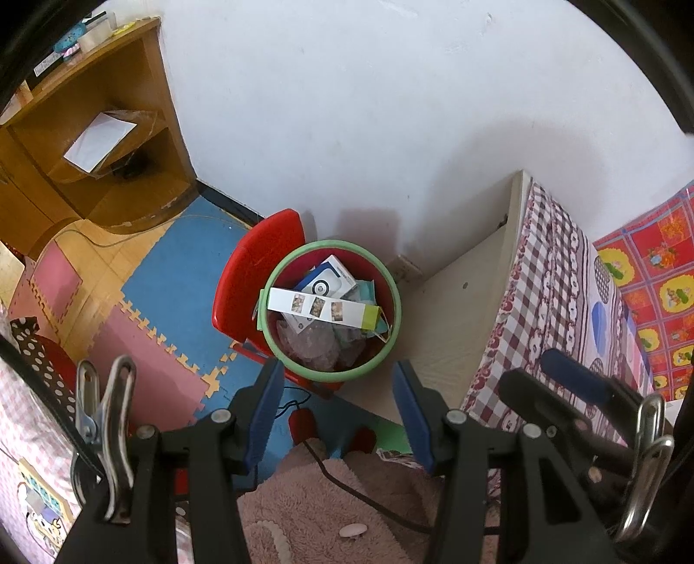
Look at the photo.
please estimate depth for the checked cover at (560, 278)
Approx. 9.1 inches.

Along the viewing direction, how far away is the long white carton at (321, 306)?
Approx. 16.7 inches.

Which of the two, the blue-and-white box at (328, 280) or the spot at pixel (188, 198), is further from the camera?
The spot at pixel (188, 198).

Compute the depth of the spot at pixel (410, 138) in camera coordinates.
Approx. 14.1 inches.

